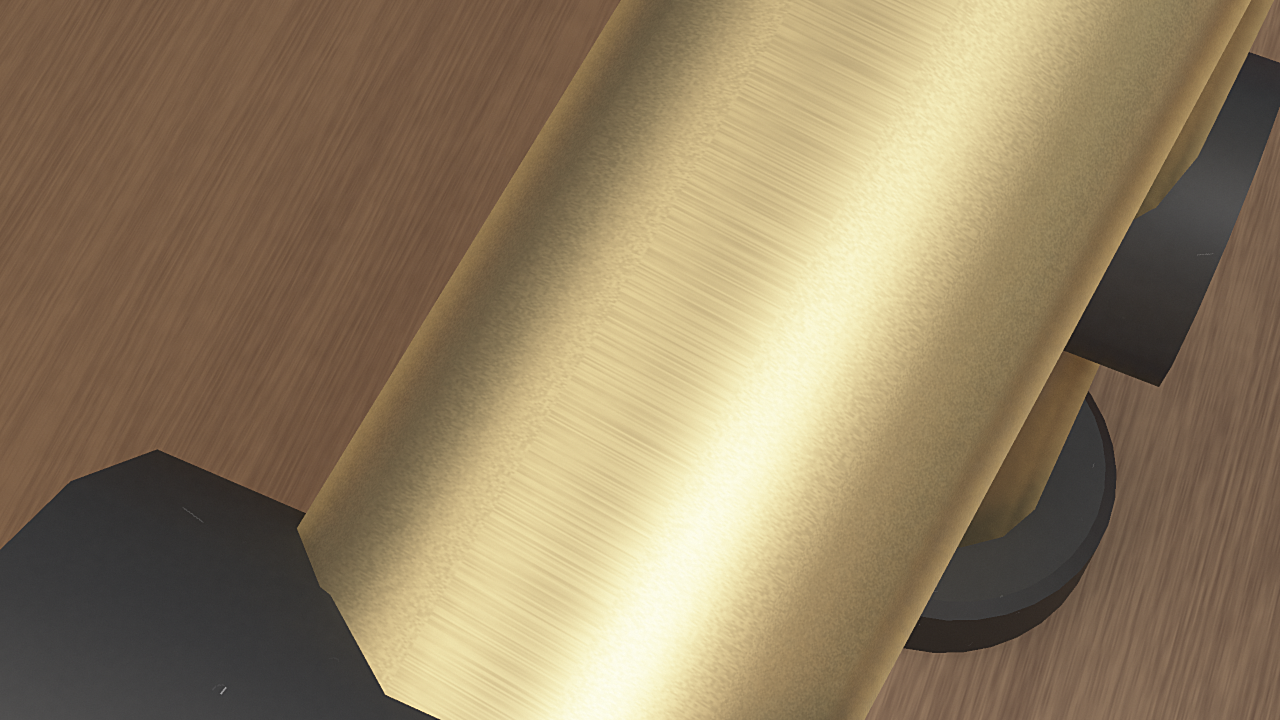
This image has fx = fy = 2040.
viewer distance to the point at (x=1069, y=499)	22.8 in
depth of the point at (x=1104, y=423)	23.4 in
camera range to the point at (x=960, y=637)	22.8 in
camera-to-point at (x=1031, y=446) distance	20.4 in
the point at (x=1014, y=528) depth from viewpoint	22.6 in
